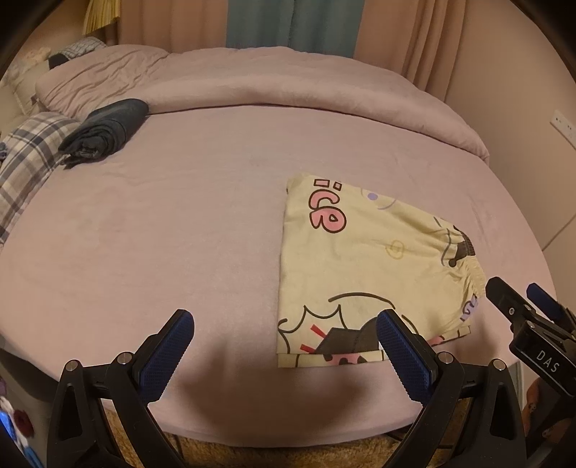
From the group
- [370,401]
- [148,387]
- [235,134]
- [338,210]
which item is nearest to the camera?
[148,387]

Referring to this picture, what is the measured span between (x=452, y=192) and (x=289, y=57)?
0.896 m

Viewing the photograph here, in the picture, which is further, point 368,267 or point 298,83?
point 298,83

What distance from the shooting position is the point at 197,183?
31.9 centimetres

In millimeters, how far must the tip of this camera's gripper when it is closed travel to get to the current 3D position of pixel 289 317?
73

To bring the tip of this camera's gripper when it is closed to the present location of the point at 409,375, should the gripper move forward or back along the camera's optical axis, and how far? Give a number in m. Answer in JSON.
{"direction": "back", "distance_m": 0.063}

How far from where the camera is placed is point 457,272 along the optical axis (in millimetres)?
217

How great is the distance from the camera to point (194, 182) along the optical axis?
1.044 ft

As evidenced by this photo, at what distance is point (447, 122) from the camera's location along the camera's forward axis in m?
0.526

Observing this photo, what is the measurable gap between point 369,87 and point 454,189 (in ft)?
1.387

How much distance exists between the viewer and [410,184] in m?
0.366

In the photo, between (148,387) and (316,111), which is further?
(316,111)

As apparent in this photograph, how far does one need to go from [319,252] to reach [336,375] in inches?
4.91

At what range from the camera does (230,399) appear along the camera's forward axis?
0.154m

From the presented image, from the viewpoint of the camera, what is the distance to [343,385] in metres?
0.168

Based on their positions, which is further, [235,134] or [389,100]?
[389,100]

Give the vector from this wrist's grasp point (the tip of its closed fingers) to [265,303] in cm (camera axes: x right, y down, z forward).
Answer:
(-2.1, 2.3, 8.1)

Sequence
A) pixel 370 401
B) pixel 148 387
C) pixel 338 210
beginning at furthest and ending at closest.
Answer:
pixel 338 210 → pixel 370 401 → pixel 148 387

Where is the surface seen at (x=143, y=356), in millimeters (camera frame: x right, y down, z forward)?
(-55, 43, 64)

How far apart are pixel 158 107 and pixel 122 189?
366mm

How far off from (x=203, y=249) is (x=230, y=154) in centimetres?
21.0

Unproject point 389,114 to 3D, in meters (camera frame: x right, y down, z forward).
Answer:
(0.305, -0.388, 0.525)

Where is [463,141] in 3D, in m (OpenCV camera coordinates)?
(0.636, -0.373, 0.543)

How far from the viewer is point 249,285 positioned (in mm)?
223

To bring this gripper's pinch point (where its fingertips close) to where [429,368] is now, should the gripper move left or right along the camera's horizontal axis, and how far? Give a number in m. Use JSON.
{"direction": "right", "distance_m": 0.051}

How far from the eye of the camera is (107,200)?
0.284 meters

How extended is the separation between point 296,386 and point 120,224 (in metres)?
0.307
